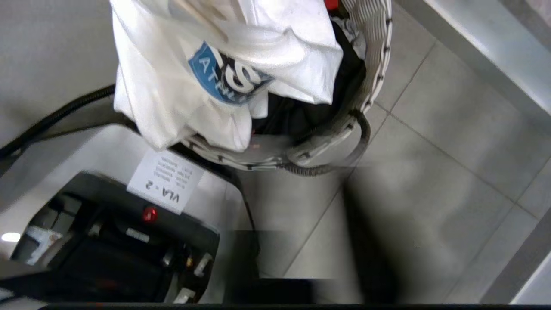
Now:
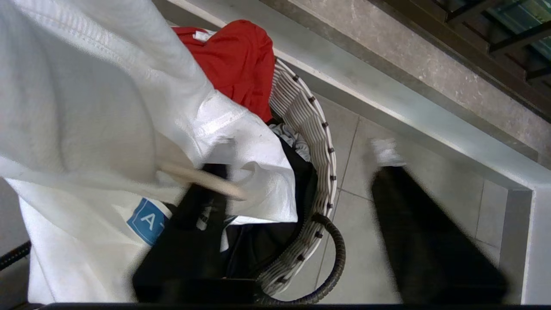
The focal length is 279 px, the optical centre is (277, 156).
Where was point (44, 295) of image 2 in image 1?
[125, 103]
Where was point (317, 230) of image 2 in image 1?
[350, 122]
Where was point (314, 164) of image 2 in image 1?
[366, 62]
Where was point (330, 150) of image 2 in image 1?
[386, 48]
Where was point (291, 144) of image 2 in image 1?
[350, 40]
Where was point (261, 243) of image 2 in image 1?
[297, 120]
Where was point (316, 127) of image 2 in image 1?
[379, 24]
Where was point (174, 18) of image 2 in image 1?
out of view
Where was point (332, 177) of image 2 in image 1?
[379, 77]
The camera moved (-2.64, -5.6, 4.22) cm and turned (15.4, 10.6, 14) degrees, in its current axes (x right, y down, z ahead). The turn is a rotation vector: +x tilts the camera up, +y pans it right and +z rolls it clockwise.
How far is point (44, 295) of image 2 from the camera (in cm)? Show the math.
Same point in image 1: (125, 103)
Lens distortion: small
Corrected for the turn = (125, 103) rotated by (-15.4, -10.6, -14) degrees = (49, 227)
Shift in y = 227 - 295 = -68 px
Pixels from centre = 227 - 156 = 71 px
Depth = (focal length × move down - pixels from centre × move ahead) / shift = (279 × (-5.6) - 71 × 4.22) / (-68) = (-1562.4 - 299.62) / (-68) = -1862.02 / (-68) = 27.4 cm
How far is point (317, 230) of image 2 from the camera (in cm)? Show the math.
Same point in image 1: (350, 122)
Lens distortion: small
Corrected for the turn = (350, 122) rotated by (-15.4, -10.6, -14) degrees = (296, 187)
Shift in y = 187 - 230 = -43 px
Pixels from centre = 187 - 156 = 31 px
Depth = (focal length × move down - pixels from centre × move ahead) / shift = (279 × (-5.6) - 31 × 4.22) / (-43) = (-1562.4 - 130.82) / (-43) = -1693.22 / (-43) = 39.4 cm
